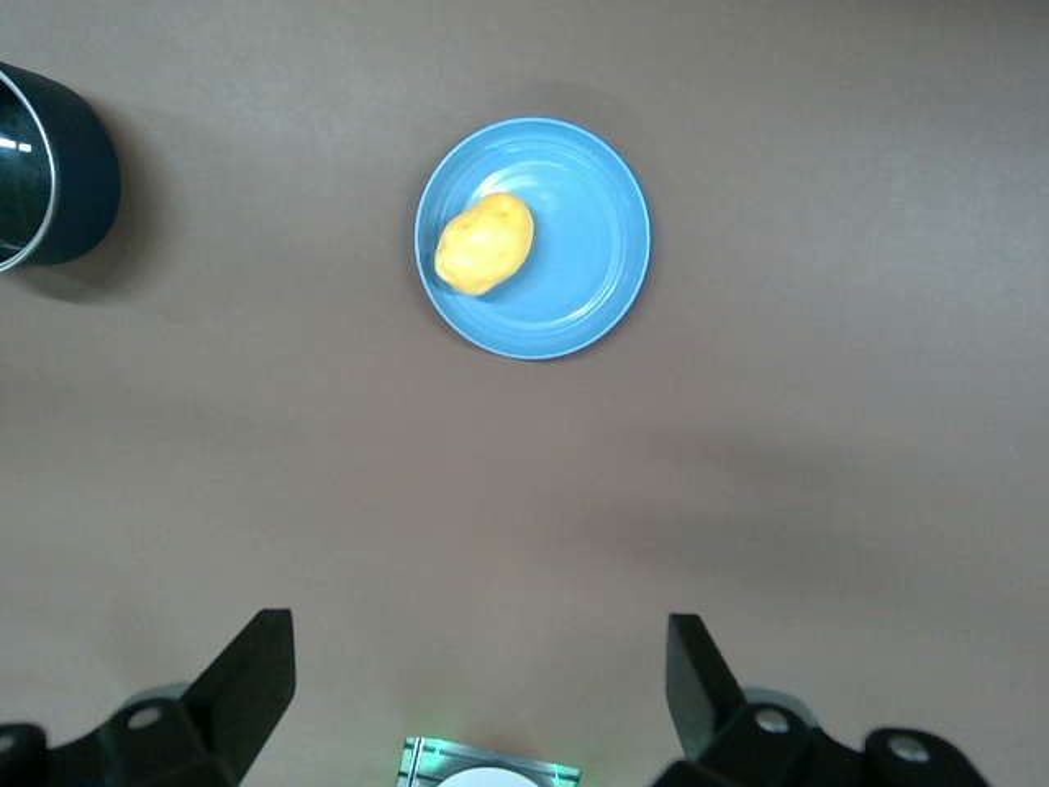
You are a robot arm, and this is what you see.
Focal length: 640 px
Tell me if the blue plate at [577, 282] would slide into a 30 cm opening without touching the sides. yep
what depth is the blue plate at [577, 282] at
Answer in centimeters. 55.6 cm
